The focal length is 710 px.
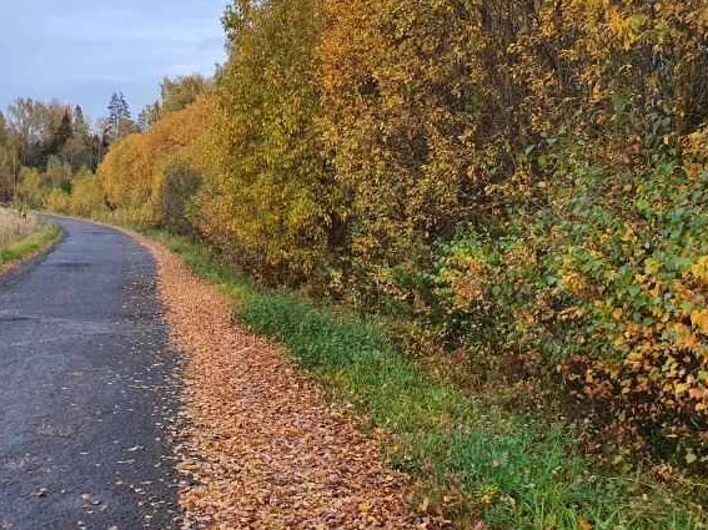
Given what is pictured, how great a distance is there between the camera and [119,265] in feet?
84.8

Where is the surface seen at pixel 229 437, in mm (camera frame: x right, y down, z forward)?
(-1214, 1701, 7212)

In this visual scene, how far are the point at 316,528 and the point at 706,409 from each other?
284cm

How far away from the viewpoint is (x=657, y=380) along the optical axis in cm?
503

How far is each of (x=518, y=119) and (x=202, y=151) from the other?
13628mm

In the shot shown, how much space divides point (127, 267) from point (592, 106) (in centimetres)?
2042

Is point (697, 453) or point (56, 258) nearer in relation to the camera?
point (697, 453)

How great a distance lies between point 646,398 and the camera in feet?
19.5

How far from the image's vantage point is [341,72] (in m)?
12.7

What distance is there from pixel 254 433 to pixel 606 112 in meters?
4.90

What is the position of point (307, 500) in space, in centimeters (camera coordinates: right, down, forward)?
(-35, 183, 562)

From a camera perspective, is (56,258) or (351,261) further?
(56,258)

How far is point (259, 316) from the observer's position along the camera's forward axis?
12.8 metres

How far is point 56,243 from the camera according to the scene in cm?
3592

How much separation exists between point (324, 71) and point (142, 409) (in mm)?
7747

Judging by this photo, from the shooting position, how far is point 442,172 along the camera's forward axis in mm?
10251

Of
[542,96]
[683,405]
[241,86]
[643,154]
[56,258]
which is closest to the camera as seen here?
[683,405]

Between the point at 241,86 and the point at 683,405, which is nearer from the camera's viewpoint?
the point at 683,405

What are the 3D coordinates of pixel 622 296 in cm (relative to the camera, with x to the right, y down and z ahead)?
(204, 24, 522)

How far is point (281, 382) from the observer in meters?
9.35

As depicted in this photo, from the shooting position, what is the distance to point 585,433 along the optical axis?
5.96 meters

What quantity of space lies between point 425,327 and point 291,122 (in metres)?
6.51

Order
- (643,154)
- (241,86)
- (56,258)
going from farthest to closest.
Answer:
(56,258)
(241,86)
(643,154)
